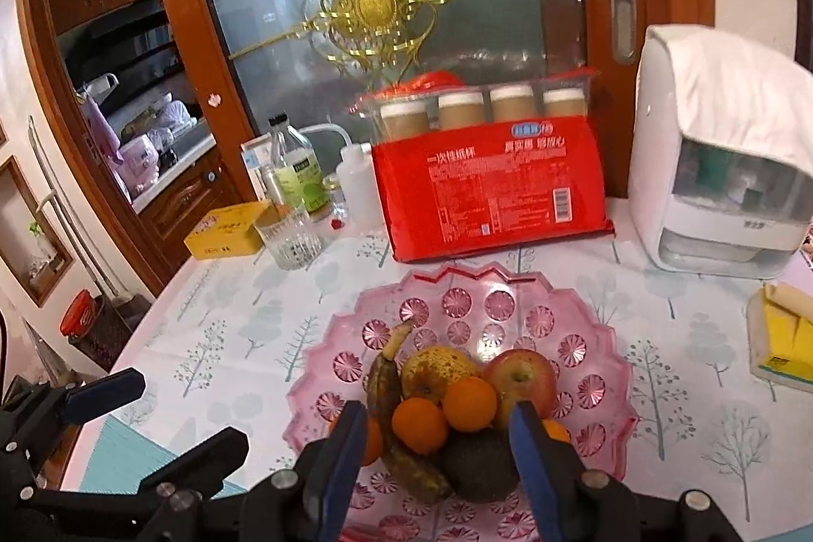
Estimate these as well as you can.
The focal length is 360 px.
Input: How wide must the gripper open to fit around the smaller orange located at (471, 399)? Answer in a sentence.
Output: A gripper closing on the smaller orange located at (471, 399) needs an opening of about 3.9 cm.
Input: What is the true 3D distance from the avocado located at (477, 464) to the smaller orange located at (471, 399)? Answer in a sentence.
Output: The avocado located at (477, 464) and the smaller orange located at (471, 399) sit about 4.6 cm from each other.
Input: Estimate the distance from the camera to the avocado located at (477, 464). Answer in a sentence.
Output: Measured from the camera, the avocado located at (477, 464) is 23.4 cm away.
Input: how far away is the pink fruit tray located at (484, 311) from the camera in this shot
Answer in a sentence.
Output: Seen from the camera, the pink fruit tray located at (484, 311) lies at a depth of 35.5 cm.
